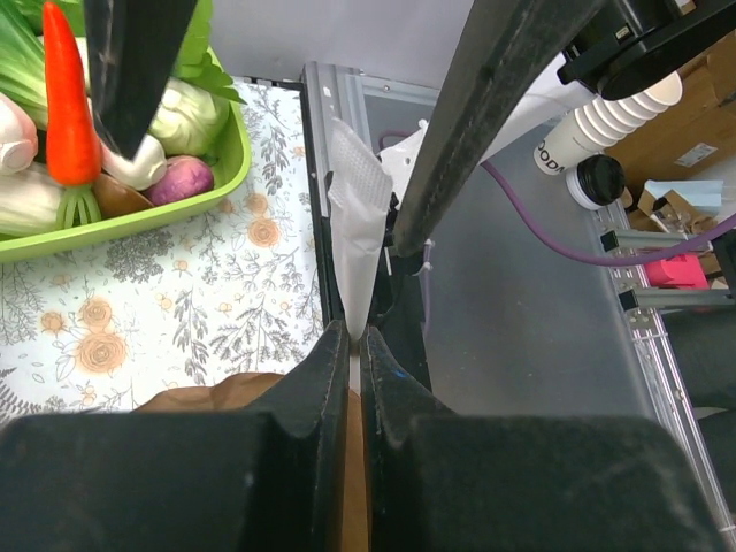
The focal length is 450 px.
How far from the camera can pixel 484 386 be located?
1.946 ft

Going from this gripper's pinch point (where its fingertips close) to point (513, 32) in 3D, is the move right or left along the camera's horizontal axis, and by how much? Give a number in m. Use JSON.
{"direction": "right", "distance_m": 0.027}

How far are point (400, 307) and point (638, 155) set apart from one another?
1752 mm

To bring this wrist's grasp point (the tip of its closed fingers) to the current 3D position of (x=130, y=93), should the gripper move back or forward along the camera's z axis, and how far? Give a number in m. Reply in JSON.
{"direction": "back", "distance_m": 0.062}

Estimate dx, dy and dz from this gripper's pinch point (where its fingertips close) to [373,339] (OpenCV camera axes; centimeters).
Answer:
(0.5, -0.2, -2.5)

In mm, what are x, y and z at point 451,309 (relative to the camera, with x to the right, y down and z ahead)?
(126, 41, 617)

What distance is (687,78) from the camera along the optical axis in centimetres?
169.8

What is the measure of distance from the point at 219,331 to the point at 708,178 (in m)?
2.24

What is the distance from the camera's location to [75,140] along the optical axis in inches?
14.95

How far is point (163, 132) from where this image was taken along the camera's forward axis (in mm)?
462

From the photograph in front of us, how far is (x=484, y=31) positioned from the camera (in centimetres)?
8.8

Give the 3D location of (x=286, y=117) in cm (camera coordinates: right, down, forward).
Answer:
(-10.1, -22.8, 63.1)

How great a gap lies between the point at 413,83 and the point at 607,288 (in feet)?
1.54

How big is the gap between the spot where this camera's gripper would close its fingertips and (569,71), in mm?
285

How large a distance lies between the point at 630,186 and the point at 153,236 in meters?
2.08

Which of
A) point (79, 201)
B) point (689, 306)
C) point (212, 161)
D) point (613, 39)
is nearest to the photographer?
point (613, 39)

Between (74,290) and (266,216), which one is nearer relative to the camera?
(74,290)

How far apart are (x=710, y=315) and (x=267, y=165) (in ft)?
2.99

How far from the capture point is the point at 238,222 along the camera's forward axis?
55.1 cm

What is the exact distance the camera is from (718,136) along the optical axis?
169.9 centimetres

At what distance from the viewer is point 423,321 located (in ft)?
1.95

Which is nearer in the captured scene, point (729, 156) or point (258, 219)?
point (258, 219)

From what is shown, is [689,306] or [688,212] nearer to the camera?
[689,306]

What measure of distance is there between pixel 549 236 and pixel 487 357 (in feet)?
0.84

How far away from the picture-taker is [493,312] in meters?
0.64

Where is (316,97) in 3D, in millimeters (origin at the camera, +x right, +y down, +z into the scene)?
(-62, -270, 663)

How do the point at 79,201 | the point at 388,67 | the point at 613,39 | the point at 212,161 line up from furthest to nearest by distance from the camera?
1. the point at 388,67
2. the point at 212,161
3. the point at 79,201
4. the point at 613,39
